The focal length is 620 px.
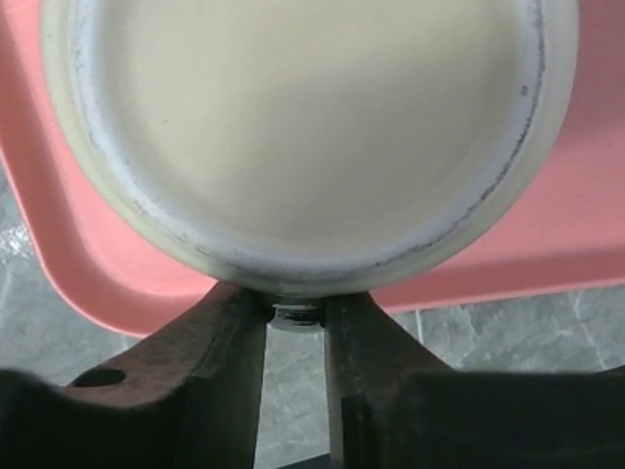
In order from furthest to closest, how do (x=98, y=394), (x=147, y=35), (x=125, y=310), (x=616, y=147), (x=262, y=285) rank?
(x=125, y=310)
(x=616, y=147)
(x=262, y=285)
(x=147, y=35)
(x=98, y=394)

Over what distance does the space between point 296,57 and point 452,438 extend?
7.0 cm

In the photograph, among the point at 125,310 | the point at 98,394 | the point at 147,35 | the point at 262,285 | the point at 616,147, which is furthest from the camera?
the point at 125,310

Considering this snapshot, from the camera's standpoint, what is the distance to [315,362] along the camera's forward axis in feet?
0.741

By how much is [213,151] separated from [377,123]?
2.6 centimetres

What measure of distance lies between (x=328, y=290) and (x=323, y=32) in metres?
0.044

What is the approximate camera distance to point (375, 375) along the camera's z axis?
77mm

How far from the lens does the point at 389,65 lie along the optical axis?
0.091 m

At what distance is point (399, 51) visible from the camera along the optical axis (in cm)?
9.0

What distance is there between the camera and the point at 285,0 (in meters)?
0.088

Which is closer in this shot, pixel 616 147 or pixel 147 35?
pixel 147 35

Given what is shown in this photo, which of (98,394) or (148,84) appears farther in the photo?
(148,84)

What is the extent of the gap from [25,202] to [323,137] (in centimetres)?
12.4

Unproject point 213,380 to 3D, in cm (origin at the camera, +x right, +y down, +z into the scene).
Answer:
(-1.2, 1.7, 7.4)

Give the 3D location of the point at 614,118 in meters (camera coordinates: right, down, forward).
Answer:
(0.089, -0.034, 0.179)

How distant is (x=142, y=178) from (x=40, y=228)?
0.107 m

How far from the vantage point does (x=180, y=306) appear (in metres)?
0.211

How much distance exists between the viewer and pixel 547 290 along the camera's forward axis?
0.194 m

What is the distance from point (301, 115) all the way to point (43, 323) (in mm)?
164

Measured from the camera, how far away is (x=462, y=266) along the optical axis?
0.667 ft

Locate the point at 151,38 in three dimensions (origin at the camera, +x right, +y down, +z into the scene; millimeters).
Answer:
(-24, -30, 92)

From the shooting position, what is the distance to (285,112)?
9.5 cm

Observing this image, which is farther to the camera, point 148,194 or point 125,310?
point 125,310
